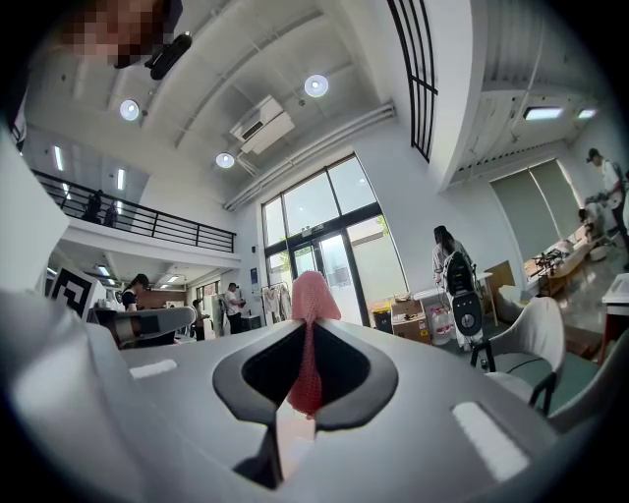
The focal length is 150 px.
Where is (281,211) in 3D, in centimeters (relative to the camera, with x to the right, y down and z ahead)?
(-90.6, -109.7, 439.1)

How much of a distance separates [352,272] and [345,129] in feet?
11.00

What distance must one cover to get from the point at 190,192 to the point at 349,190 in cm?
473.8

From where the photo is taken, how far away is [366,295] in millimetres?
2791

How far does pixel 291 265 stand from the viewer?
149.62 inches

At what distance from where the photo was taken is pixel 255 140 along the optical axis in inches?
125.58

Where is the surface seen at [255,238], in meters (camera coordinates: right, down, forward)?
(-1.687, -0.292, 4.293)

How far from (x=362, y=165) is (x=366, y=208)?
103.0 centimetres

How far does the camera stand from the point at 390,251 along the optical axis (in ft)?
8.83

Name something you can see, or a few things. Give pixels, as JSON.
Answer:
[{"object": "pink cloth", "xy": [311, 294]}]

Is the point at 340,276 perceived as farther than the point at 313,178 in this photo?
No

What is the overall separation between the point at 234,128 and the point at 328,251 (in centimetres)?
374.9

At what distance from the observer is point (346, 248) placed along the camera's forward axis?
3.17 metres

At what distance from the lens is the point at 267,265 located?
13.835 feet

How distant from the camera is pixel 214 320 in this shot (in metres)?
4.14

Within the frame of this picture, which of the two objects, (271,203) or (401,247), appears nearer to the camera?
(401,247)

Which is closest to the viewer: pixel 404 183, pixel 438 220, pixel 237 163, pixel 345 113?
pixel 438 220

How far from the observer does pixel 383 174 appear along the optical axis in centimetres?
274.8
